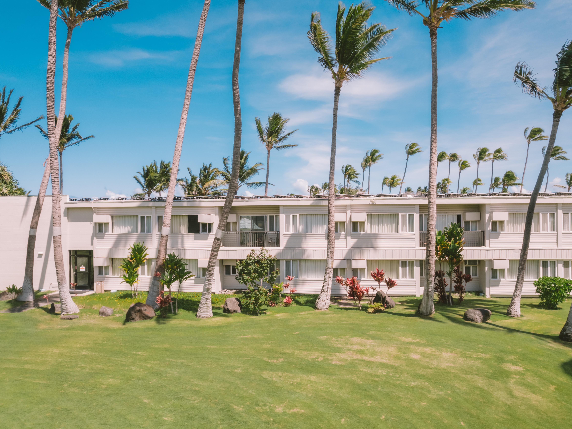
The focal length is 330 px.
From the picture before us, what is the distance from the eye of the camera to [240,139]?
15022 mm

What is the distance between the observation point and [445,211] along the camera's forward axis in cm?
2106

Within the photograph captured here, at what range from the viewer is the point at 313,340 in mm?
11052

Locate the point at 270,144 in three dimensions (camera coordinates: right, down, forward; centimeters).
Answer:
(-168, -766, 3592)

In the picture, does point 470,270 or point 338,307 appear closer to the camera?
point 338,307

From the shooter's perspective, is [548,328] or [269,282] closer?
[548,328]

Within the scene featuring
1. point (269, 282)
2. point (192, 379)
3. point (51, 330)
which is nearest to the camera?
point (192, 379)

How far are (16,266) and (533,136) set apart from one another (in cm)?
5844

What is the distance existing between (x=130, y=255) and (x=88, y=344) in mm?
8142

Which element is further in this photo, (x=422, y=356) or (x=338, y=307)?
(x=338, y=307)

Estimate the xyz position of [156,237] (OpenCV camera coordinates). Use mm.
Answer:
(-8520, 1493, 21869)

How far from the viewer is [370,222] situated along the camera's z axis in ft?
66.9

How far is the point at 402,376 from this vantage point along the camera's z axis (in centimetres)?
823

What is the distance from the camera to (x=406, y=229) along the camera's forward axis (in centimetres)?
2003

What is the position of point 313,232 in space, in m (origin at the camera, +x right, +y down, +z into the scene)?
(1.77, 1.16, 20.73)

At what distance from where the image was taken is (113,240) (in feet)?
73.9

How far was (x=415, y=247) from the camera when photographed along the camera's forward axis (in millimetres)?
19780

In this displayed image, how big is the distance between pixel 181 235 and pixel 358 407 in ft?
56.9

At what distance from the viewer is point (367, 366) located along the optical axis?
880cm

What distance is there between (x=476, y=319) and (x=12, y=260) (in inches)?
1105

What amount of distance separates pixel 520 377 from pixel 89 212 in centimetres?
2497

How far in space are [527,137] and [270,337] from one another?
5159 centimetres

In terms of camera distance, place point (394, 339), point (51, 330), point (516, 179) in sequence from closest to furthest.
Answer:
point (394, 339) < point (51, 330) < point (516, 179)
